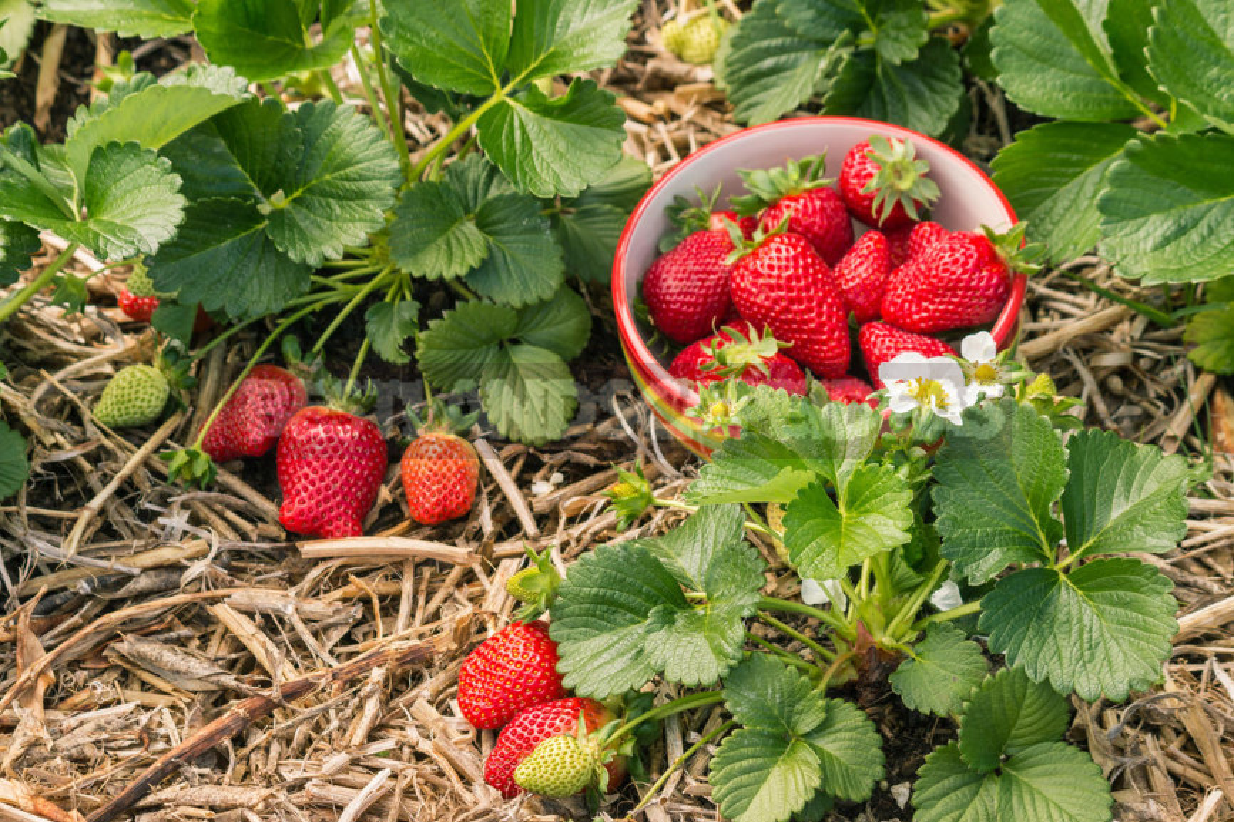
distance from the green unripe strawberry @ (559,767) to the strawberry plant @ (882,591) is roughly 11.4 cm
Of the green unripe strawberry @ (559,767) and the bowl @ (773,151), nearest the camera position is the green unripe strawberry.
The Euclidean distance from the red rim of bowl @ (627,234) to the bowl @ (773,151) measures 6.4 cm.
